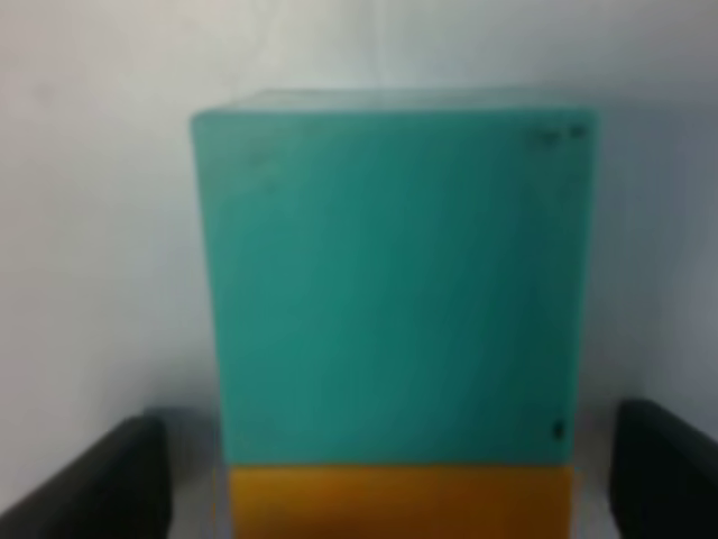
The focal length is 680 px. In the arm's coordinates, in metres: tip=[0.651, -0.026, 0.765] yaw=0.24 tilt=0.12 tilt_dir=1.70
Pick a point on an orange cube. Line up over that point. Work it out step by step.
Orange cube: pixel (397, 503)
Going straight down, the gripper lands at: (375, 440)
Gap right in the image ≈ 0.001 m
Gap up in the image ≈ 0.007 m, ignoring height (the point only appears below the landing spot because of the viewpoint)
Image right, in the arm's axes = (cos(yaw), sin(yaw)) = (cos(0.24), sin(0.24)) = (0.971, 0.238)
Image up, in the arm's axes = (-sin(yaw), cos(yaw)) = (-0.238, 0.971)
Move = gap right · image right + gap up · image up = 0.001 · (0.971, 0.238) + 0.007 · (-0.238, 0.971) = (-0.001, 0.007) m
Goal = tip + move = (0.651, -0.026) + (-0.001, 0.007) = (0.650, -0.019) m
Distance to move = √((-0.001)² + 0.007²) = 0.007 m
Lined up before moving (within 0.02 m)? 0.007 < 0.02, so yes
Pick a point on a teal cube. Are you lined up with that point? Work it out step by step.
Teal cube: pixel (393, 282)
Going straight down, the gripper lands at: (375, 440)
Gap right in the image ≈ -0.001 m
Gap up in the image ≈ 0.037 m
Image right, in the arm's axes = (cos(yaw), sin(yaw)) = (cos(0.24), sin(0.24)) = (0.971, 0.238)
Image up, in the arm's axes = (-sin(yaw), cos(yaw)) = (-0.238, 0.971)
Move = gap right · image right + gap up · image up = -0.001 · (0.971, 0.238) + 0.037 · (-0.238, 0.971) = (-0.010, 0.036) m
Goal = tip + move = (0.651, -0.026) + (-0.010, 0.036) = (0.641, 0.010) m
Distance to move = √((-0.010)² + 0.036²) = 0.037 m
Lined up (within 0.02 m)? 0.037 ≥ 0.02, so no
